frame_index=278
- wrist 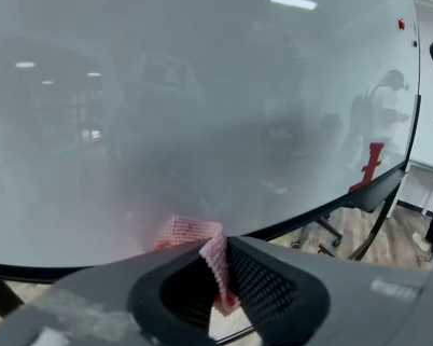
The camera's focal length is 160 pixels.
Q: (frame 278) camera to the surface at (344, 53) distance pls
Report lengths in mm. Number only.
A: 137
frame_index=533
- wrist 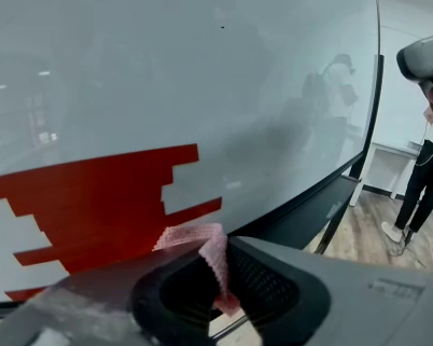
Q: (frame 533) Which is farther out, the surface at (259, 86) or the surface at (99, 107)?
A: surface at (259, 86)
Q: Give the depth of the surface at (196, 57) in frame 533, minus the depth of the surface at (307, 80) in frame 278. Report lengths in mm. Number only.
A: -46
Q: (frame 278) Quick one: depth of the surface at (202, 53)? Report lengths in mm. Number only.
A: 90
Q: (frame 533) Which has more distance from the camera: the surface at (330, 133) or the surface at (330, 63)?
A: surface at (330, 133)
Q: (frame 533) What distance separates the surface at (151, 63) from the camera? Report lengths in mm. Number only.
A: 73
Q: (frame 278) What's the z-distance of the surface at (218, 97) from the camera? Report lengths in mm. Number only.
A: 107
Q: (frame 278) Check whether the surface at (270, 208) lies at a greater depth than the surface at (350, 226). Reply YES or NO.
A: NO.
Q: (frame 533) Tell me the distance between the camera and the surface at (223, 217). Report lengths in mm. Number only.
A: 146
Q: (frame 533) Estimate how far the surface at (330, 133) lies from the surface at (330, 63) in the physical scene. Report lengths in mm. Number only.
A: 108
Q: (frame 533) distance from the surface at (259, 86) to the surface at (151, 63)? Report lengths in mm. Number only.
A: 86
